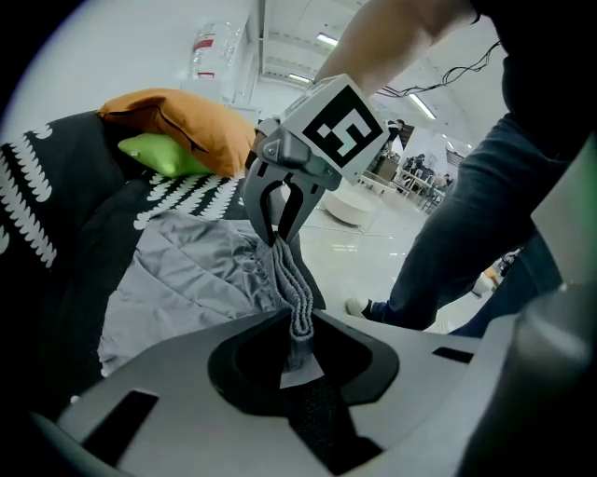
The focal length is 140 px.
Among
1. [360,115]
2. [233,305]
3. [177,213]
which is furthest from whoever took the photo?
[177,213]

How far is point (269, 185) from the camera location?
141 millimetres

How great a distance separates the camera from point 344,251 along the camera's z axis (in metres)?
0.992

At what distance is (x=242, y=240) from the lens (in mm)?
216

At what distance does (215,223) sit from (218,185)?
185mm

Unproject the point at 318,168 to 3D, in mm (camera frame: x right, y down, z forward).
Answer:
(20, -73, 131)

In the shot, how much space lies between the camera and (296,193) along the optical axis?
16.4 centimetres

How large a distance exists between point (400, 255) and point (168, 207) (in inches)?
61.19

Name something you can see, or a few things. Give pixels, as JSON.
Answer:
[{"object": "waistband", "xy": [293, 289]}]

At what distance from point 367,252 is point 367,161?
3.509 feet

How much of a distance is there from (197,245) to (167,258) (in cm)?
4.8

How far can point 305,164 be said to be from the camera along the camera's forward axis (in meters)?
0.122

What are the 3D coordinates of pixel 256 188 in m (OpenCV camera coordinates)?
(-0.042, -0.053, 0.135)

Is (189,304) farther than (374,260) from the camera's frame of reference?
No

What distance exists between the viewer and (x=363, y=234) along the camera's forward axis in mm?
1216

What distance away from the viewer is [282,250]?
0.163 meters

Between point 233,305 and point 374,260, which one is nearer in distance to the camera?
point 233,305

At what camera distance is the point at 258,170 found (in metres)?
0.124
